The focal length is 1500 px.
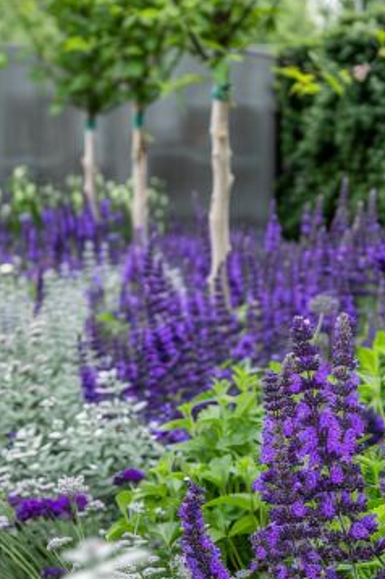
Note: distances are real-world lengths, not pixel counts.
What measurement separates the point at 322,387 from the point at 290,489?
0.24m

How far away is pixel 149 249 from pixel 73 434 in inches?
99.8

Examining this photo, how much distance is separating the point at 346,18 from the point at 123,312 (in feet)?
21.8

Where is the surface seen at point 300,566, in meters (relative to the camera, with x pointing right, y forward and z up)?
(0.22, 3.03, -0.57)

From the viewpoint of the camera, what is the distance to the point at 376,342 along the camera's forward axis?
199 inches

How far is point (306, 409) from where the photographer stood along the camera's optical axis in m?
3.09

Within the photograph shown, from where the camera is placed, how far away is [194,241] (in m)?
11.4

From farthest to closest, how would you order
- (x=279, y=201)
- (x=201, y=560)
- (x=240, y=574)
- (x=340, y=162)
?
(x=279, y=201)
(x=340, y=162)
(x=240, y=574)
(x=201, y=560)

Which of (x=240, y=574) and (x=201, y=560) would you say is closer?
(x=201, y=560)

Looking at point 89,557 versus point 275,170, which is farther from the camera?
point 275,170

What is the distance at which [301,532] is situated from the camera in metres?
2.96

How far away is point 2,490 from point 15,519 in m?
0.40

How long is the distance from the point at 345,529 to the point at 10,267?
5.30 metres

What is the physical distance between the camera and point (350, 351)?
3.22 m

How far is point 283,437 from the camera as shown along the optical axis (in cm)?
313

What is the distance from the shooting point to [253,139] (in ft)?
56.7

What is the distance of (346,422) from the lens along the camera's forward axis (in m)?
3.17

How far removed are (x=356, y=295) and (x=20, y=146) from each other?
37.9ft

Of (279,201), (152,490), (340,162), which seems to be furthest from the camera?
(279,201)

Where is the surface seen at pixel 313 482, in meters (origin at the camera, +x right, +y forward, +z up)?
(0.25, 3.07, -0.40)

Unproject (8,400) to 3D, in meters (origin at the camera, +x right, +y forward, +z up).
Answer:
(-0.74, 6.02, -0.44)

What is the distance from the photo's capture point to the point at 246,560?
4345mm

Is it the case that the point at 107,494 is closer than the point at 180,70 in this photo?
Yes
